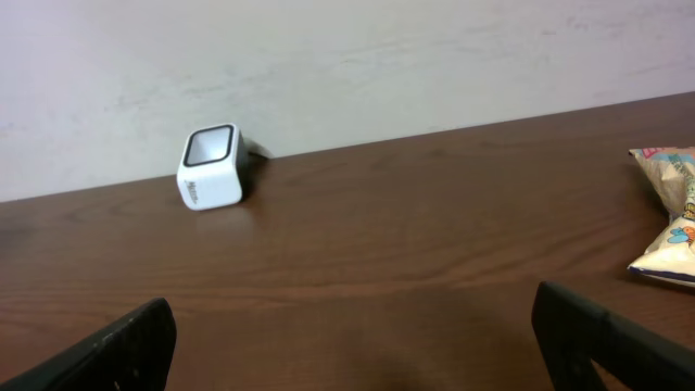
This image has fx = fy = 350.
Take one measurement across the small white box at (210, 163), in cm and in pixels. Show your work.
True size ≈ 12.0 cm
Endpoints: (204, 129), (219, 205)
Apparent size = sqrt((219 - 204)^2 + (205 - 129)^2) = 77 px
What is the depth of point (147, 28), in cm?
51.9
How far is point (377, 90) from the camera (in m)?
0.557
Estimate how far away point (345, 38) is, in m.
0.520
